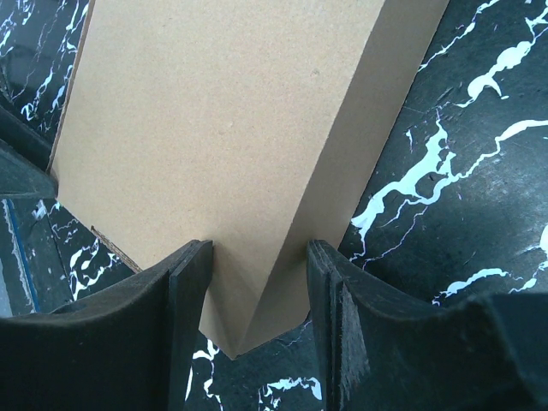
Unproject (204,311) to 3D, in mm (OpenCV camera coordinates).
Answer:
(-31, 46, 150)

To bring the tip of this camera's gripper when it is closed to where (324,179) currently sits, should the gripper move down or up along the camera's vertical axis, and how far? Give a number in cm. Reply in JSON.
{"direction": "up", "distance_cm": 2.8}

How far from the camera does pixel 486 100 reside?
14.8cm

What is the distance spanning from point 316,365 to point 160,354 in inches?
4.83

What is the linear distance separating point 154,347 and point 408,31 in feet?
0.48

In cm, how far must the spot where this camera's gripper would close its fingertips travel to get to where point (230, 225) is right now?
1.6

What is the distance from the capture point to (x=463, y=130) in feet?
0.50

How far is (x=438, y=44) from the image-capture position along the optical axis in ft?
0.52

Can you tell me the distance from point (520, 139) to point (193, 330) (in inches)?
6.06

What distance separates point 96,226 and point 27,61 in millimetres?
326

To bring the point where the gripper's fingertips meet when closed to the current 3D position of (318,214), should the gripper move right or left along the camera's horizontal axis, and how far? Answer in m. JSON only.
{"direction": "right", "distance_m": 0.027}

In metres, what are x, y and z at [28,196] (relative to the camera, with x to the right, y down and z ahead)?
(-0.160, -0.008, 0.217)

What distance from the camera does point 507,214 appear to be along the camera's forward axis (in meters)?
0.14

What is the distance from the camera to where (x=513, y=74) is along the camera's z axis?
0.469 ft

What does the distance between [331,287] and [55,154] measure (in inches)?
8.21

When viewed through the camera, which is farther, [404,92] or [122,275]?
[122,275]

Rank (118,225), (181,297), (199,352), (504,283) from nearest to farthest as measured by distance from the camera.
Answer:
(181,297)
(504,283)
(118,225)
(199,352)

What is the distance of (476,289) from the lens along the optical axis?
0.15 meters

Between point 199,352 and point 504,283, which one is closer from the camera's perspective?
point 504,283

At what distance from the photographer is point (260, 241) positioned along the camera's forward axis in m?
0.14

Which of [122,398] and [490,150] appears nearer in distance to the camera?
[122,398]

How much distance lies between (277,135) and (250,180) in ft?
0.07

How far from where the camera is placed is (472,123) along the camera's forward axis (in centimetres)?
15.0

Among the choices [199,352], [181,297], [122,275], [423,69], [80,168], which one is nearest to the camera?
[181,297]

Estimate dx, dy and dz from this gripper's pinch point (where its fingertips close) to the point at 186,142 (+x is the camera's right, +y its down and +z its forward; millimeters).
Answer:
(-34, -48, 9)

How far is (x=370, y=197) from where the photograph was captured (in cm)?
17.3

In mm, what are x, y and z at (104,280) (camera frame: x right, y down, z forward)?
(-149, 63, 293)
